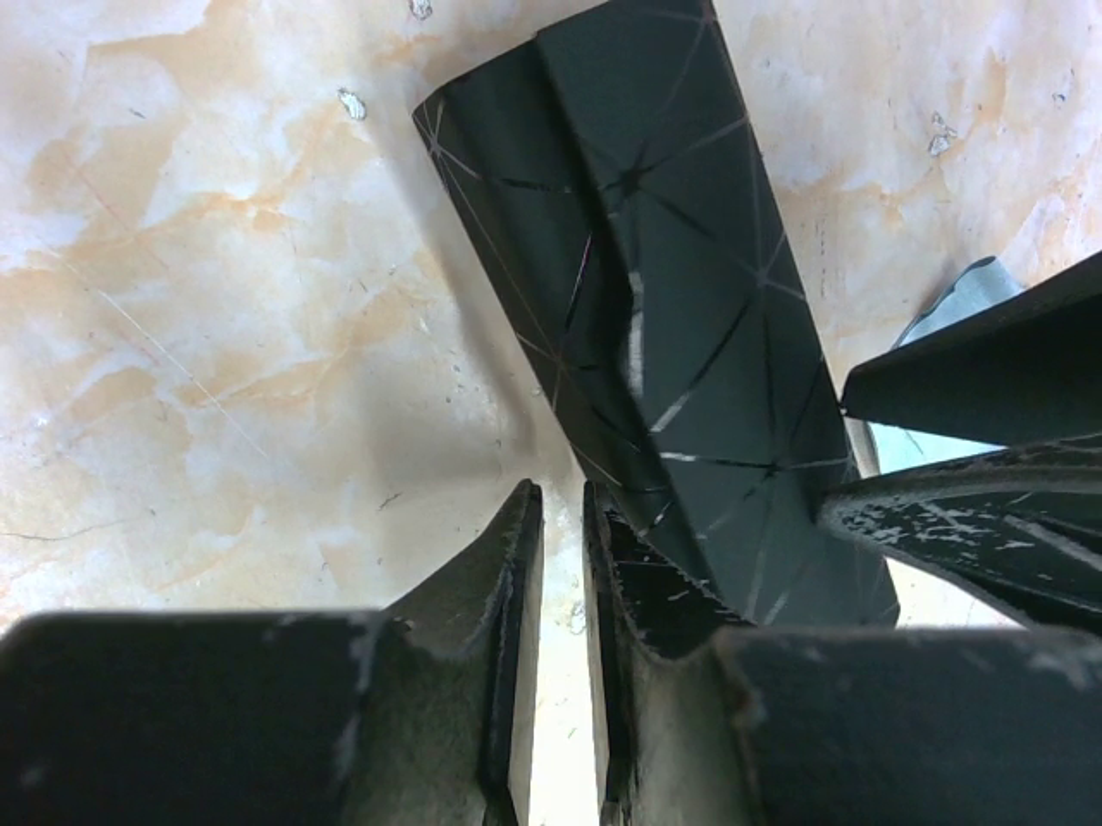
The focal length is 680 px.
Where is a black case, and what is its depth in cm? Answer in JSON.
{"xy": [646, 276], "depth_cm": 11.7}
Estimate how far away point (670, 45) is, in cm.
11.2
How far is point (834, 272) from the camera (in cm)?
18.8
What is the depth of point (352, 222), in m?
0.132
